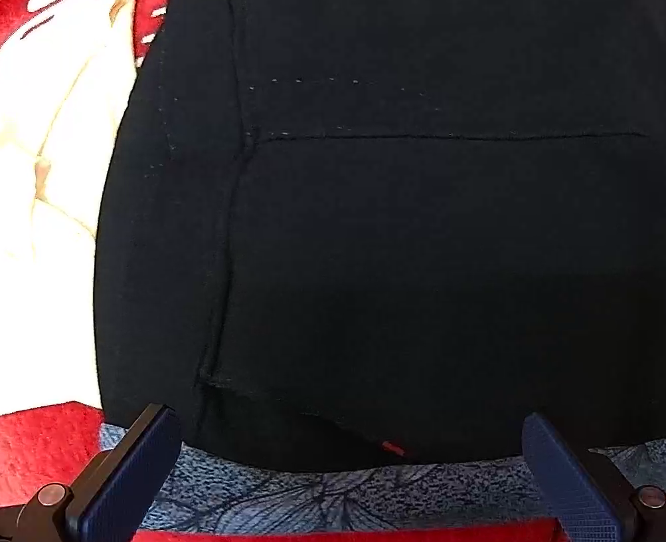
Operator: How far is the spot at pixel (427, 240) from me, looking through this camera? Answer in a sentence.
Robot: The range from the camera to the spot at pixel (427, 240) is 204 mm.
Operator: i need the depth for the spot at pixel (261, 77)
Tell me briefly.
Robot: The depth of the spot at pixel (261, 77) is 233 mm.
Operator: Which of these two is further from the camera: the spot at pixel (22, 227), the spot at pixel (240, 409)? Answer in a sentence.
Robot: Between the spot at pixel (22, 227) and the spot at pixel (240, 409), the greater distance from the camera belongs to the spot at pixel (22, 227).
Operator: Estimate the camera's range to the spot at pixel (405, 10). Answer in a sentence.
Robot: The range from the camera to the spot at pixel (405, 10) is 235 mm.
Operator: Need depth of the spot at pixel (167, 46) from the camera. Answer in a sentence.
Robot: The z-distance from the camera to the spot at pixel (167, 46) is 250 mm.
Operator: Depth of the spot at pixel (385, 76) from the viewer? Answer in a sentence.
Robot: The picture puts the spot at pixel (385, 76) at a depth of 225 mm.
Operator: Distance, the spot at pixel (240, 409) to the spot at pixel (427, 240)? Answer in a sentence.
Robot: The estimated distance from the spot at pixel (427, 240) to the spot at pixel (240, 409) is 130 mm.
